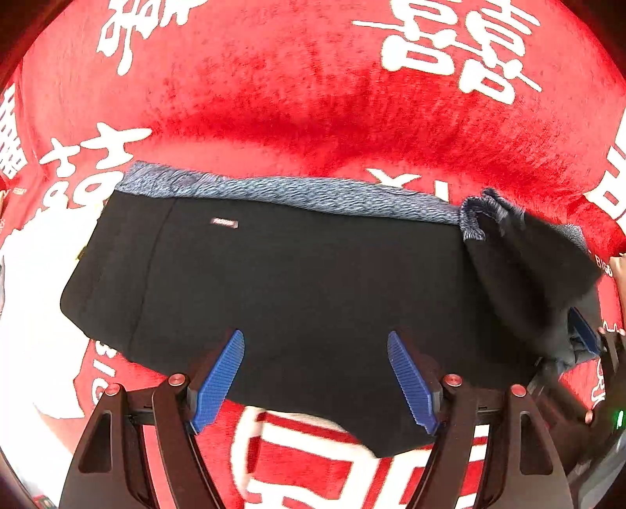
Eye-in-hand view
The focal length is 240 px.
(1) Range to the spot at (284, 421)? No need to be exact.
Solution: About 6 in.
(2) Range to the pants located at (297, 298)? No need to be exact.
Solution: About 6 in.
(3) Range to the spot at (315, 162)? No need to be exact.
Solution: About 10 in.
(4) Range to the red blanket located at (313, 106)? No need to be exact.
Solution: About 8 in.
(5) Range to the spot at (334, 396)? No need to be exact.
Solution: About 5 in.
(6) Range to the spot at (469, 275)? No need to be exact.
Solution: About 7 in.
